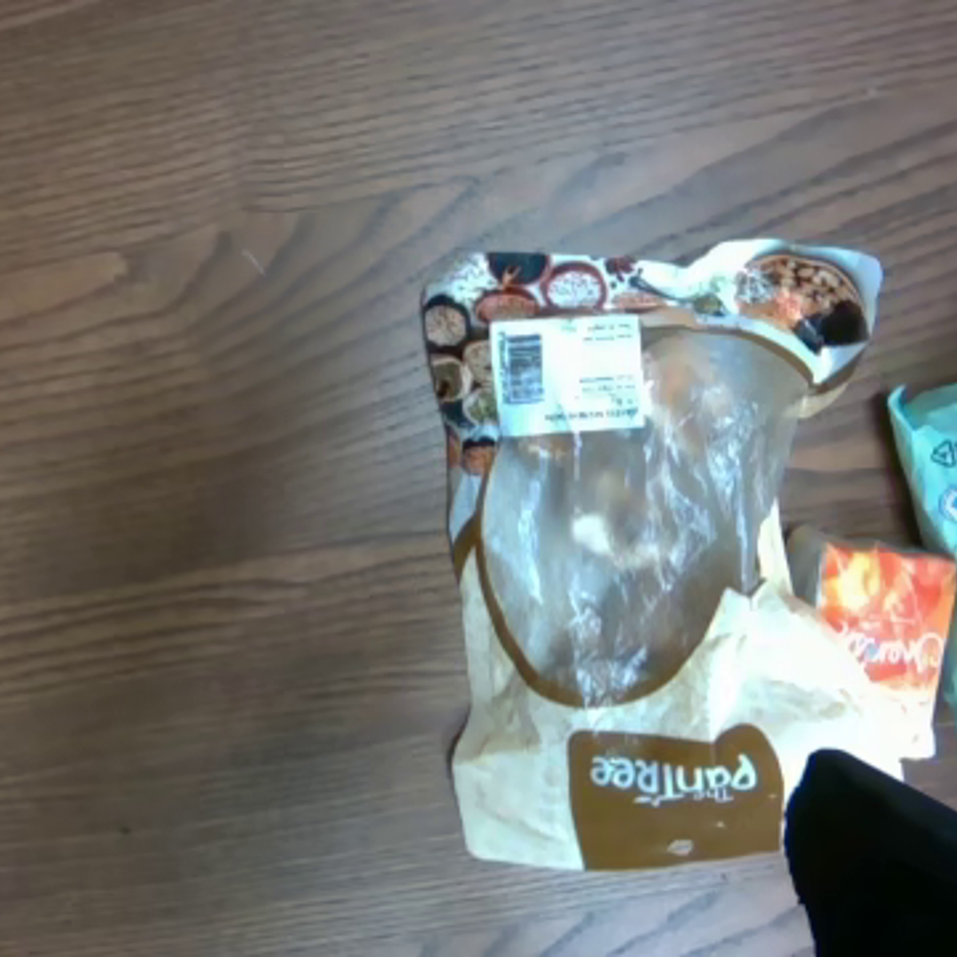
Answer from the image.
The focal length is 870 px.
Input: how far is the hand from the orange packet at (x=875, y=586) at the finger tips
I need it in inches.
Output: 10.3 inches
